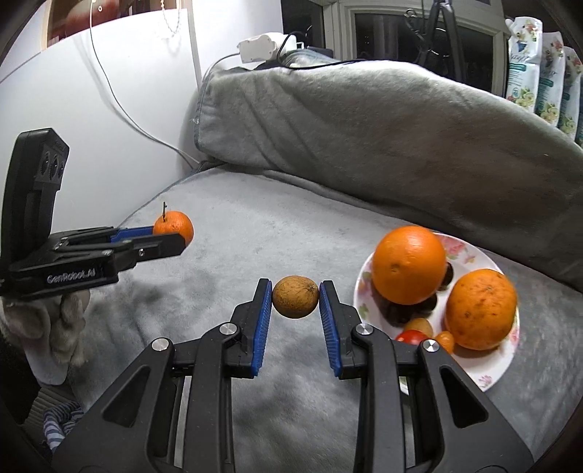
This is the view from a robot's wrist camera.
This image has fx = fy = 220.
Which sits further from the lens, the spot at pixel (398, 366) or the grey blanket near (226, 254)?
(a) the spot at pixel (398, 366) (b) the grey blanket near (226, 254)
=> (b)
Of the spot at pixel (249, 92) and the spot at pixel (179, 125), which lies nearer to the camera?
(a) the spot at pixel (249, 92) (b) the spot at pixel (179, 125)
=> (a)
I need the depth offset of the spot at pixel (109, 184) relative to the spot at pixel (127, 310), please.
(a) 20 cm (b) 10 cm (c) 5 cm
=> (b)
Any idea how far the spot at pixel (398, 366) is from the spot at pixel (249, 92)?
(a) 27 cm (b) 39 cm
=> (b)
